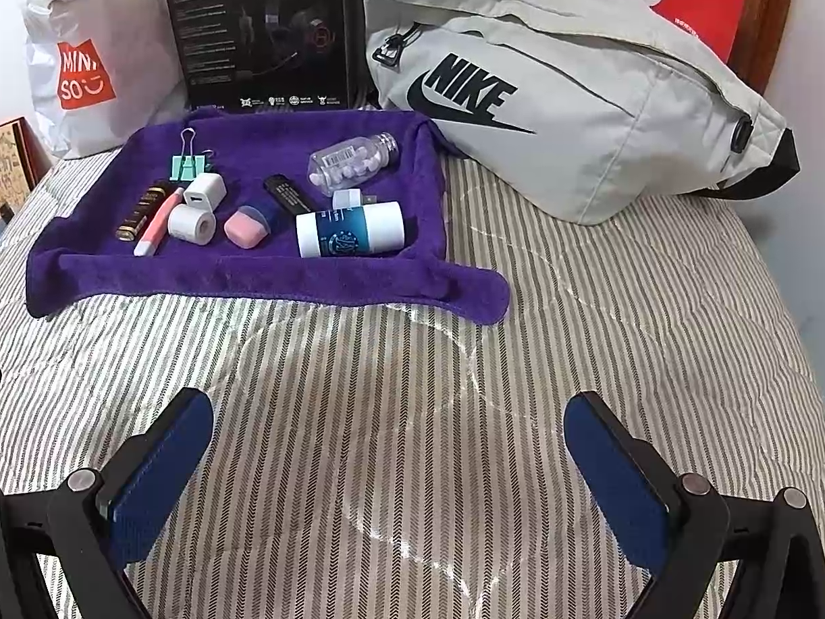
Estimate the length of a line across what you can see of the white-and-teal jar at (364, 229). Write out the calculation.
Physical span ≈ 7.6 cm
Endpoints: (296, 235), (405, 226)
Apparent span = √((405 − 296)² + (235 − 226)²) = 109 px
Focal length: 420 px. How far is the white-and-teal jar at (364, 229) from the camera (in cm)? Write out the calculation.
Distance from the camera = focal length × physical span / apparent span = 420 × 7.6 / 109 = 29.3 cm
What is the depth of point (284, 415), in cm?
23.3
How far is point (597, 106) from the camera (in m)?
0.260
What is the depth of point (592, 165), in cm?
28.6
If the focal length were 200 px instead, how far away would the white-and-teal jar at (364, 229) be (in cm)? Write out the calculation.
Distance from the camera = focal length × physical span / apparent span = 200 × 7.6 / 109 = 13.9 cm
